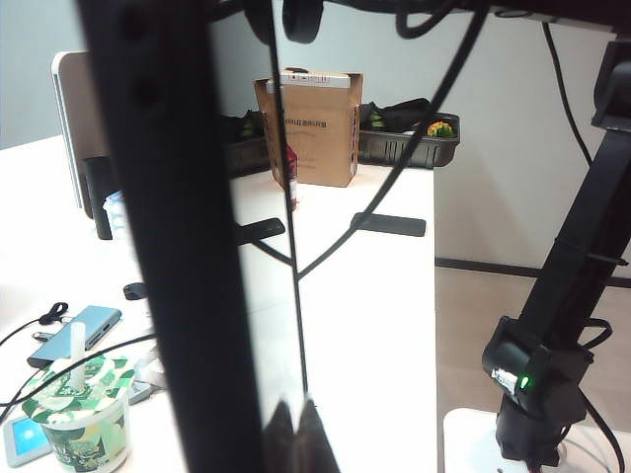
Operator: Estimate the distance from the camera to the surface at (424, 242). A rough figure will do. Write numbers in words.
Robot: Ninety-three centimetres
Operator: Please report the distance between the lens and the surface at (112, 415). A rough figure will do. Write numbers in words.
Robot: Forty centimetres
Operator: does the surface at (443, 443) sit closer to the lens than the surface at (434, 55) does
Robot: Yep
